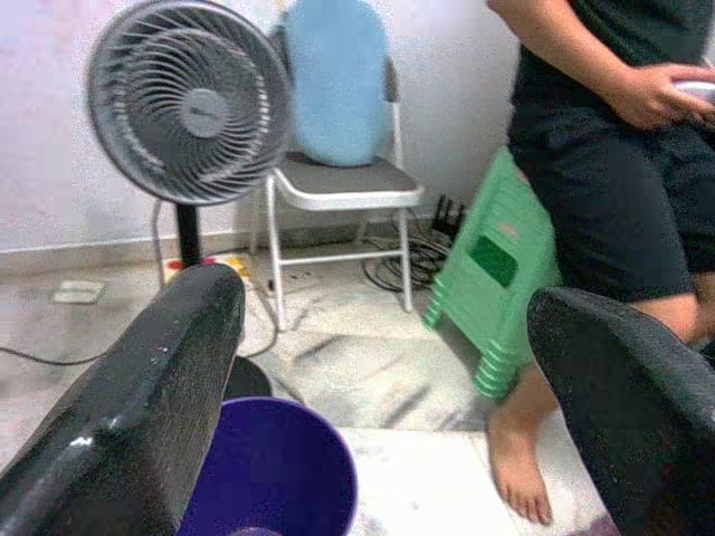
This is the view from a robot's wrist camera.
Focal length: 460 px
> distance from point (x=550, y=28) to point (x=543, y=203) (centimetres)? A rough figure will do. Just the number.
30
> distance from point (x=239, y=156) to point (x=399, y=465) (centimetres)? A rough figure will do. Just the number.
67
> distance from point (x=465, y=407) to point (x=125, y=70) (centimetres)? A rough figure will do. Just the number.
95
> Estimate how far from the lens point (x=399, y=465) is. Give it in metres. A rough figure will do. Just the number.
0.93
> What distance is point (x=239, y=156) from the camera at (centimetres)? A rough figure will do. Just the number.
67
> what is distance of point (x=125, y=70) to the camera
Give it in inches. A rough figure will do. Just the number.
22
